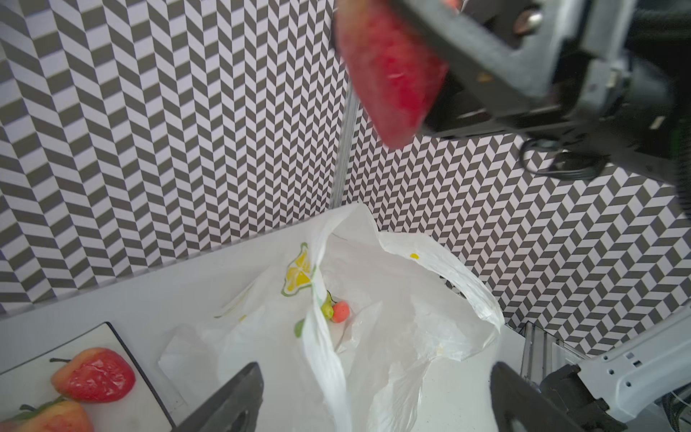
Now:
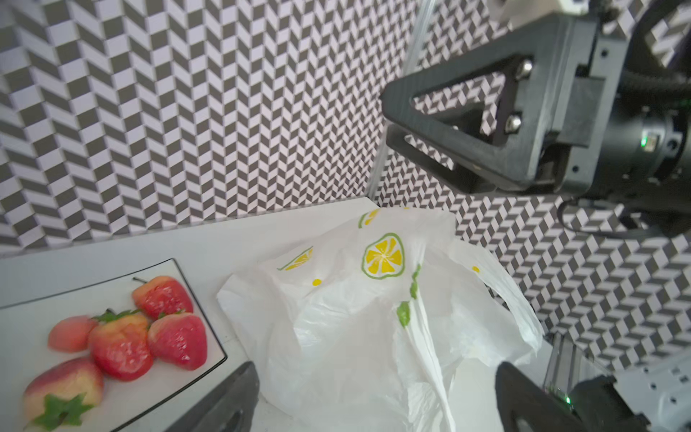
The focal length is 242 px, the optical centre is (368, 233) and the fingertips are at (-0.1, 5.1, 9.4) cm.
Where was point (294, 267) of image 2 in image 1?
[232, 309]
